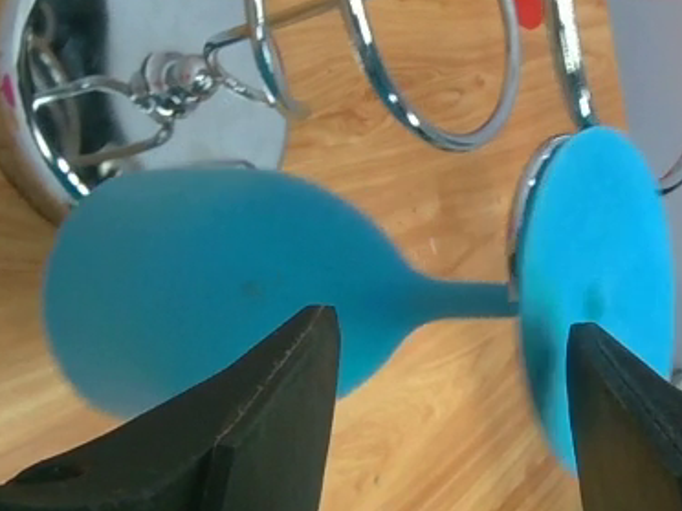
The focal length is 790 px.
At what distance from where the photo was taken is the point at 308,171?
1.433 ft

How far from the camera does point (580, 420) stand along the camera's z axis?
123 mm

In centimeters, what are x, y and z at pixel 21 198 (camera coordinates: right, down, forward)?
(-12.1, -2.2, 32.3)

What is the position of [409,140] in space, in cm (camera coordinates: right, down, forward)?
(4.5, -7.4, 50.6)

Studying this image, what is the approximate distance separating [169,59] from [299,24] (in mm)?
110

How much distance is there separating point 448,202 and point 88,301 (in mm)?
336

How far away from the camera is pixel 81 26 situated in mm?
323

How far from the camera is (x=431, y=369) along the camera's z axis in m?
0.509

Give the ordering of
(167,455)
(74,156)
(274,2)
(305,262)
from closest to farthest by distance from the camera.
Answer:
(167,455)
(305,262)
(74,156)
(274,2)

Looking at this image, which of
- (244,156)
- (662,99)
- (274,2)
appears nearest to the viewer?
(244,156)

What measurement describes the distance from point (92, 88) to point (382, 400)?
0.802 ft

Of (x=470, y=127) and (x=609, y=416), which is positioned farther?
(x=470, y=127)

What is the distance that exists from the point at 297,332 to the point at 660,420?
61 mm

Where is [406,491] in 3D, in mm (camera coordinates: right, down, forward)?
(41, 143, 484)

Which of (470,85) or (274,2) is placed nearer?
(274,2)

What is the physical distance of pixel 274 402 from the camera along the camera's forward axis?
0.331ft

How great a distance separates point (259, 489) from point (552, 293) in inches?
2.79

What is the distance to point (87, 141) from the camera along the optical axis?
0.322 metres

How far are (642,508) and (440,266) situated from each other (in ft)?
1.459

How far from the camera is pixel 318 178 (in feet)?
1.453

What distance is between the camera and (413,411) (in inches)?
19.45

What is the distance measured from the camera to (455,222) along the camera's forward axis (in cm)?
53.9

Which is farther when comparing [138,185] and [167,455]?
[138,185]
